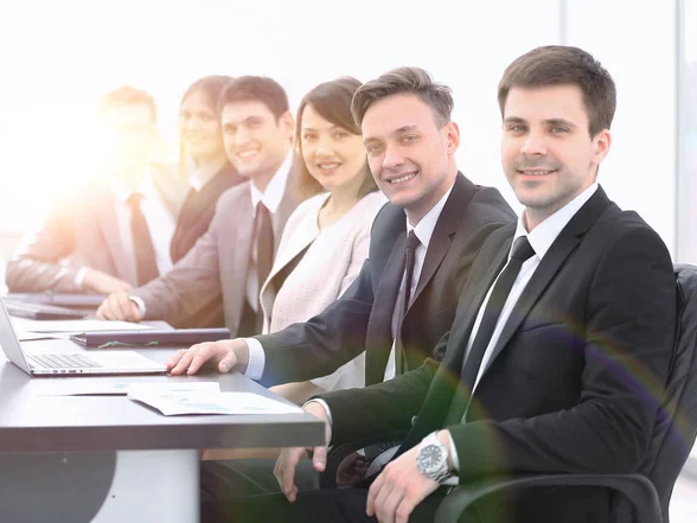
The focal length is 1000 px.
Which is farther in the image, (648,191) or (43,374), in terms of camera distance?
(648,191)

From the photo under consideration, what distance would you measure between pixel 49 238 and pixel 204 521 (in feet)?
12.1

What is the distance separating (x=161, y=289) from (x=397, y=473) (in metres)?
3.30

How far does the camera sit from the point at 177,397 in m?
1.70

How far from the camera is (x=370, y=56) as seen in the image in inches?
233

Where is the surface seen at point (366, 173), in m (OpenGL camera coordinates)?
(0.07, 0.32, -3.65)

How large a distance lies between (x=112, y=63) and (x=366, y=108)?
3.70 m

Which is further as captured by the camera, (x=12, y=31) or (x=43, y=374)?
(x=12, y=31)

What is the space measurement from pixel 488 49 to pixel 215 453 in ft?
12.1

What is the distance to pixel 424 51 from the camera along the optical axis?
5.92 metres

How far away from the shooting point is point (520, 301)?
189cm

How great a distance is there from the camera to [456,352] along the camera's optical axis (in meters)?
2.05

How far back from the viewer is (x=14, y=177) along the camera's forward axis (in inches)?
239

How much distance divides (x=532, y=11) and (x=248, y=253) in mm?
2363

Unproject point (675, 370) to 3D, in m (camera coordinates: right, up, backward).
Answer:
(0.57, -0.19, -1.73)

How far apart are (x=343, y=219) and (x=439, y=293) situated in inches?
46.5

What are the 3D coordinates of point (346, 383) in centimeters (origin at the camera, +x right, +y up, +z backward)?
(-1, -39, -320)

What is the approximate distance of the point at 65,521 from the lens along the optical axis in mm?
1635

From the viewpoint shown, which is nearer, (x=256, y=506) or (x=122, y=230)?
(x=256, y=506)

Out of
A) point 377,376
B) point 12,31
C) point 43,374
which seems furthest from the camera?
point 12,31

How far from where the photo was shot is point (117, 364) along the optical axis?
88.4 inches

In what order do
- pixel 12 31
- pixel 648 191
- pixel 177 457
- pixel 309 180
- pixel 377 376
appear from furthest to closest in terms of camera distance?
pixel 12 31 → pixel 648 191 → pixel 309 180 → pixel 377 376 → pixel 177 457

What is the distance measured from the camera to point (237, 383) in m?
1.98
